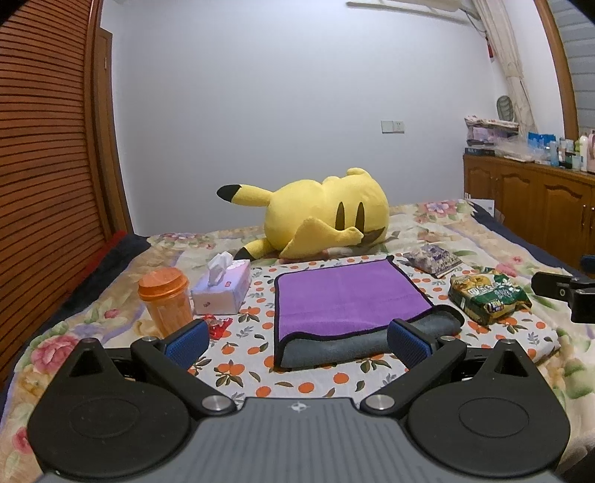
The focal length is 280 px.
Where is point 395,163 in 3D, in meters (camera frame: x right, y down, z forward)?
(0.679, -0.669, 1.816)

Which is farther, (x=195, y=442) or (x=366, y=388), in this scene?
(x=366, y=388)

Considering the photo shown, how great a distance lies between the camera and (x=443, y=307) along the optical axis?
1.343 ft

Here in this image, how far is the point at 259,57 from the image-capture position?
150.5cm

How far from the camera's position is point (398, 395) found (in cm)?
6.2

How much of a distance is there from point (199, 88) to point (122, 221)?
1099 millimetres

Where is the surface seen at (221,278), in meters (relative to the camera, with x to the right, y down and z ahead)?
(-0.160, 0.042, 0.548)

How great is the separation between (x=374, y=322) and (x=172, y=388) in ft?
1.409

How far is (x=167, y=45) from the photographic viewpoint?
4.567 ft

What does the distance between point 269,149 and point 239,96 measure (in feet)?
1.437

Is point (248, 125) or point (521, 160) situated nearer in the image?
point (521, 160)

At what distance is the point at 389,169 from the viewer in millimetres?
1833

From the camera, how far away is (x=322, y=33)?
1454mm

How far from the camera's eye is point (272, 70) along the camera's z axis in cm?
154.8

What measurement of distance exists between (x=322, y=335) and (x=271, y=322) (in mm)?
123

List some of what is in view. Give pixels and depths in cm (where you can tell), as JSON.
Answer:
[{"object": "yellow plush toy", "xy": [324, 219]}, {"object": "green snack bag", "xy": [487, 293], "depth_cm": 41.9}, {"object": "small red wrapper", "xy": [218, 327], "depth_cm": 48.3}, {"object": "tissue box", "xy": [223, 289], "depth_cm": 51.7}, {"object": "bed", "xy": [439, 219], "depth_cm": 104.7}, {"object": "purple-patterned packet", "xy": [433, 258], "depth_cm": 62.0}]

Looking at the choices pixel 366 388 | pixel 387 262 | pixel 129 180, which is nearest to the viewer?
pixel 366 388

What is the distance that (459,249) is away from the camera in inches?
29.63
